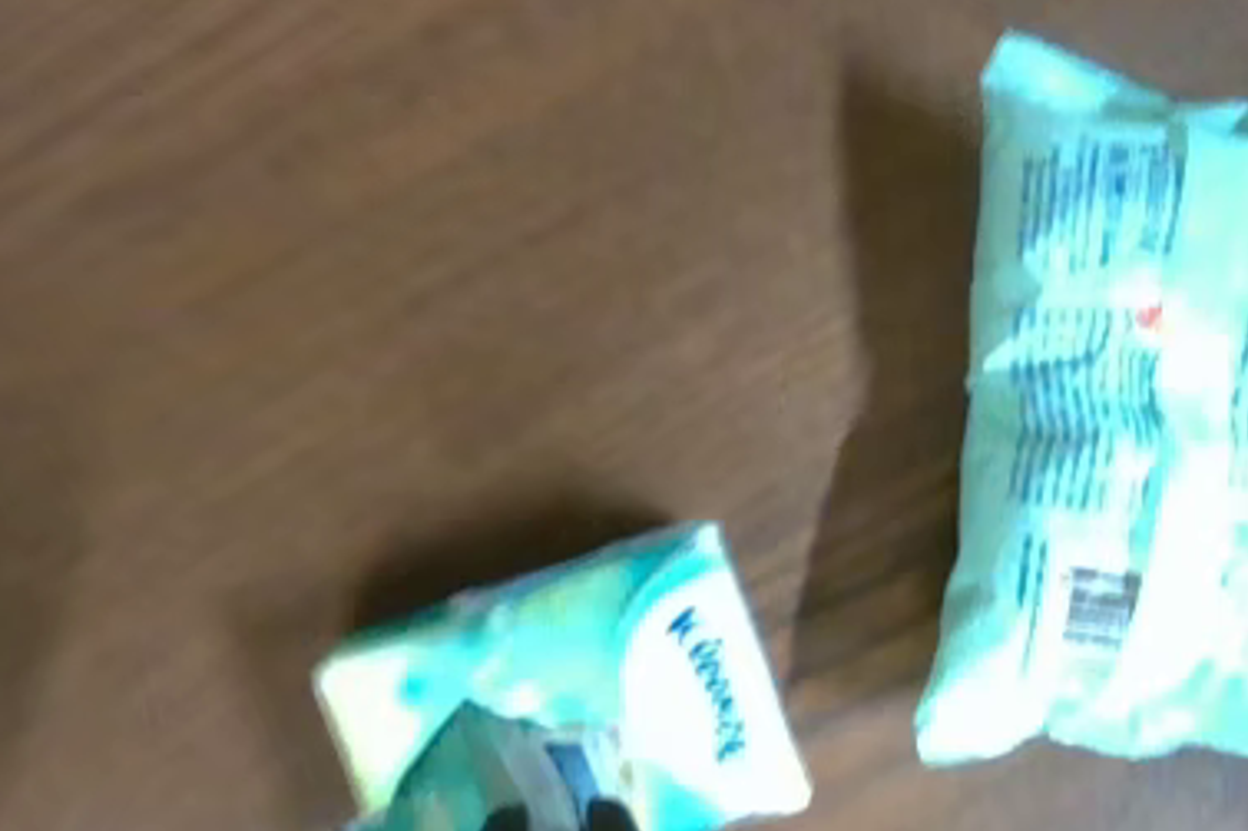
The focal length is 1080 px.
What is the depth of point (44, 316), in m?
0.21
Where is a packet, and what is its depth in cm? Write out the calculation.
Pixel: (1209, 233)
Endpoints: (1125, 756), (1239, 101)
Apparent size = sqrt((1239 - 1125)**2 + (756 - 101)**2) = 665 px
Real size ~ 11.7 cm
Distance = focal length * real size / apparent size = 1080 * 11.7 / 665 = 19.0 cm
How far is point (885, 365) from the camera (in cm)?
22.0
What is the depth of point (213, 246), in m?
0.21
